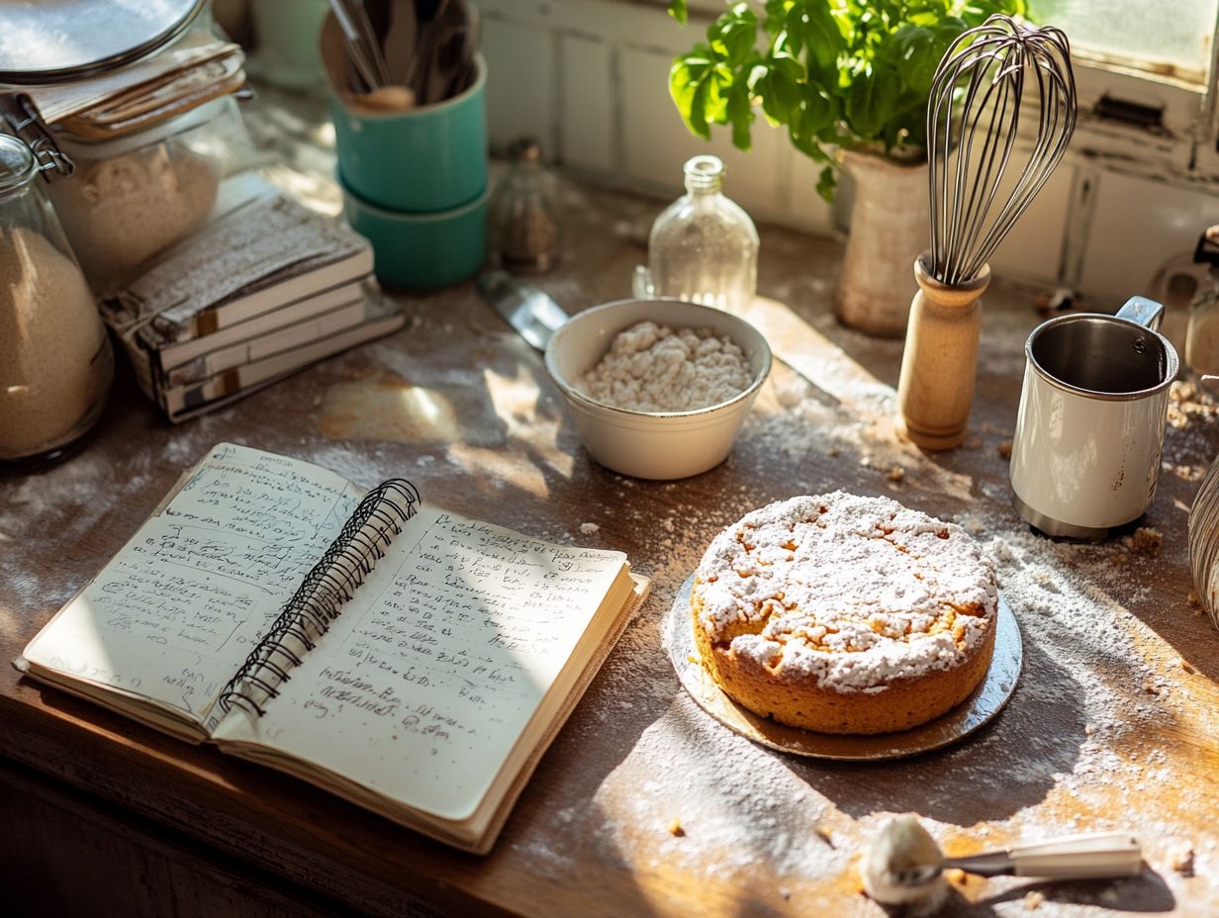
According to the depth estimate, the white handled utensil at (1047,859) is 38.7 inches from the camera.
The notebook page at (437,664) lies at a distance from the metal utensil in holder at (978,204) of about 18.0 inches.
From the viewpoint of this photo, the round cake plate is 41.8 inches away.
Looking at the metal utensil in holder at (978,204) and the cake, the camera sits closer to the cake.
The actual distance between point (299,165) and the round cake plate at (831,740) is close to 31.0 inches.
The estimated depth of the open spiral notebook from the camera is 43.1 inches.
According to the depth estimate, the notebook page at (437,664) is 42.5 inches from the camera.
